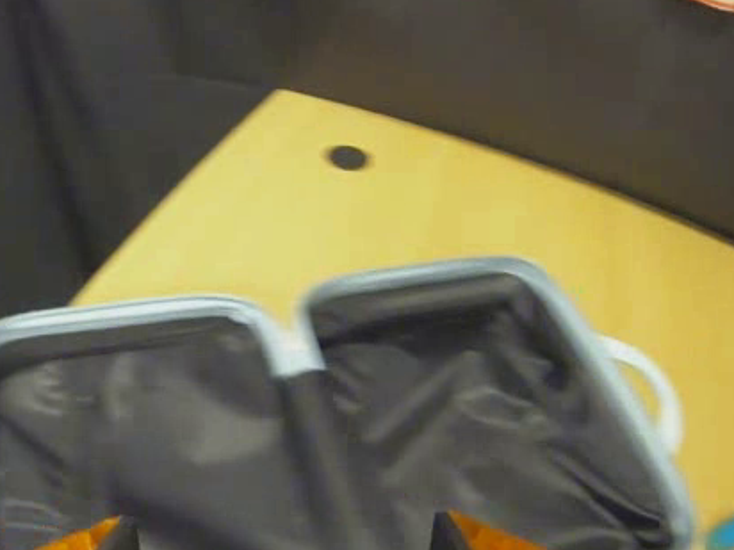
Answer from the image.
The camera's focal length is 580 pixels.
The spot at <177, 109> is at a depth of 775 mm.
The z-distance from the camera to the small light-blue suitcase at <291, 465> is 288 mm.
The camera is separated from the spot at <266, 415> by 309 mm.
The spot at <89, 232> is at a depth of 961 mm.
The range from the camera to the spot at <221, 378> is 323 mm.
